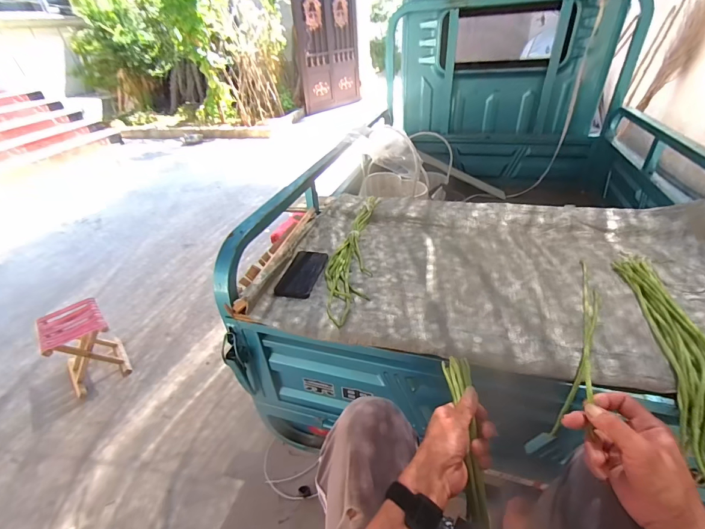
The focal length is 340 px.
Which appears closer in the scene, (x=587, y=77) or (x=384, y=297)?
(x=384, y=297)

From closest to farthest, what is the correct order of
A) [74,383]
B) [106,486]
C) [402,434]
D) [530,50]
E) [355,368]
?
1. [402,434]
2. [355,368]
3. [106,486]
4. [74,383]
5. [530,50]

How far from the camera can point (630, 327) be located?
60.5 centimetres

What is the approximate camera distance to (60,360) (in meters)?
1.664

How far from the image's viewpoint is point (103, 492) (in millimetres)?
1202

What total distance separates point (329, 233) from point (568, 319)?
1.960 feet

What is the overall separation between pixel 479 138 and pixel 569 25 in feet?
1.862

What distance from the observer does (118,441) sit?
137.7 centimetres

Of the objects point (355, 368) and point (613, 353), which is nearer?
point (613, 353)

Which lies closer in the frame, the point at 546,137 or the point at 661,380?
the point at 661,380

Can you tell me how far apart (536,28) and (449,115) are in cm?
92.5

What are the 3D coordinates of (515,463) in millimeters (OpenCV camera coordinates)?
(365, 448, 767)

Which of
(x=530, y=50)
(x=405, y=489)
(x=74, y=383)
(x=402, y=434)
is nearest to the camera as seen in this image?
(x=405, y=489)

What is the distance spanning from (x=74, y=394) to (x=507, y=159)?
2397mm

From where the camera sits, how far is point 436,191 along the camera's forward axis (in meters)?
1.657

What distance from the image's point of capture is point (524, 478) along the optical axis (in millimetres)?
742

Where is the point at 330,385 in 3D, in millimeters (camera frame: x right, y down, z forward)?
(-50, 277, 781)

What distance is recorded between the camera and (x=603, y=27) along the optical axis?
4.795ft

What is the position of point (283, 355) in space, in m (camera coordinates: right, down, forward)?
(-0.154, 0.204, 0.766)

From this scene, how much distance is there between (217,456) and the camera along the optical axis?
4.340 feet

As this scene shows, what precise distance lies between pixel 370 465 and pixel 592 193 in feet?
5.909

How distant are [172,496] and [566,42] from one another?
95.10 inches

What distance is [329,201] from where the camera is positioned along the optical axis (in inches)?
44.76
